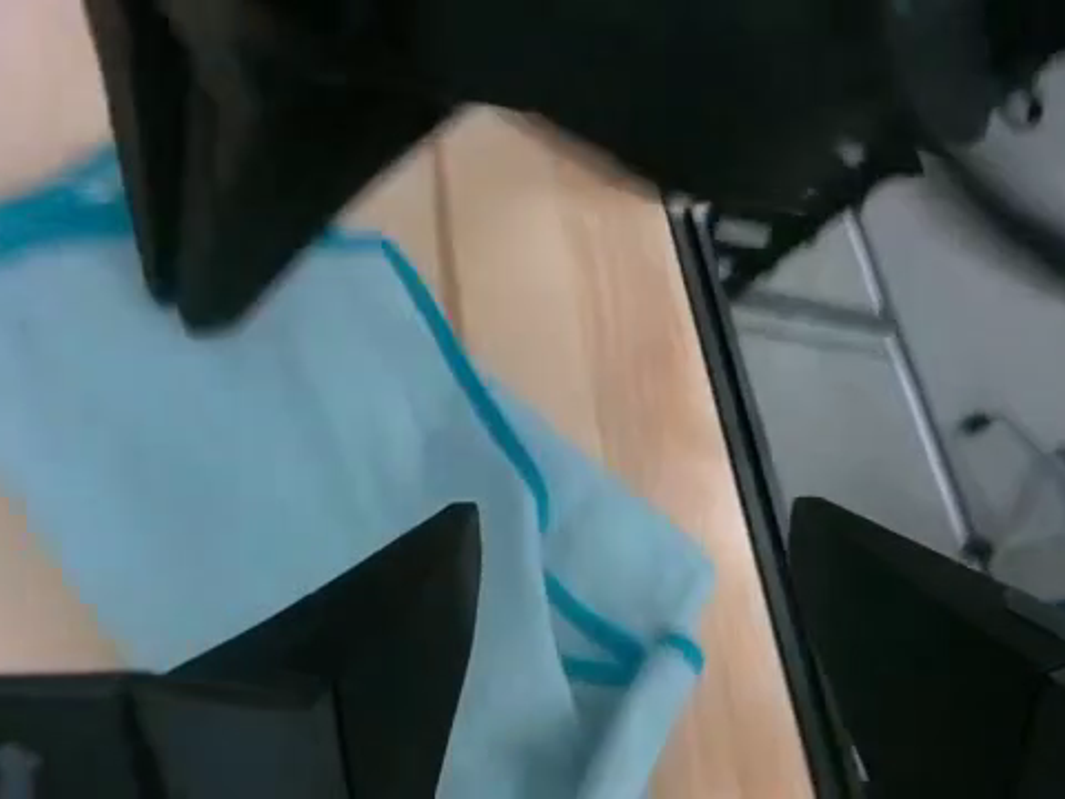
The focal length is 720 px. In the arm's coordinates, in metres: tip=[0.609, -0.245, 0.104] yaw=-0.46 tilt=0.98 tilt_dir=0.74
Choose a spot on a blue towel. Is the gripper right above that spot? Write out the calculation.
Blue towel: at (220, 462)
Spot straight below the gripper: (426, 653)
Offset right in the image ≈ -0.058 m
Offset up in the image ≈ 0.039 m
Image right, in the arm's axes = (cos(yaw), sin(yaw)) = (cos(-0.46), sin(-0.46)) = (0.896, -0.444)
Image up, in the arm's axes = (-sin(yaw), cos(yaw)) = (0.444, 0.896)
Move = offset right * image right + offset up * image up = -0.058 * (0.896, -0.444) + 0.039 * (0.444, 0.896) = (-0.035, 0.061) m
New position = tip + move = (0.609, -0.245) + (-0.035, 0.061) = (0.574, -0.184) m
Length of the move = sqrt((-0.035)^2 + 0.061^2) = 0.070 m
Lined up (within 0.02 m)? 0.070 >= 0.02, so no
